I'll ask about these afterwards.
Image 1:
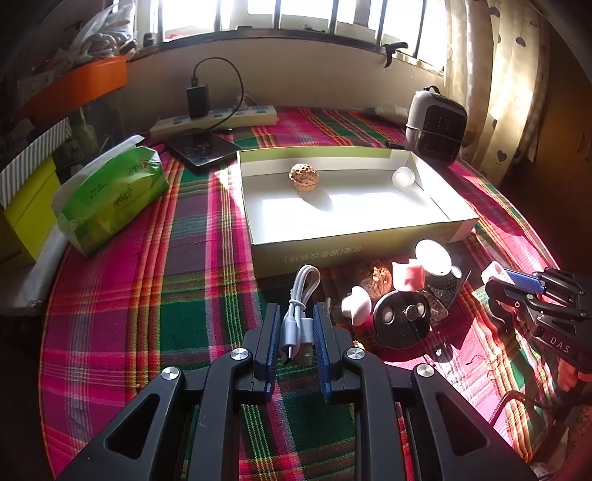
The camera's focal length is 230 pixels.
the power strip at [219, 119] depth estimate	35.9 centimetres
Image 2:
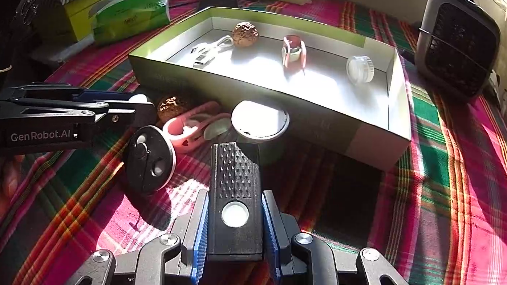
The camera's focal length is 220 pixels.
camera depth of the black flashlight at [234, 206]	10.5 centimetres
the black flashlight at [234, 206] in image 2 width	2.6 centimetres
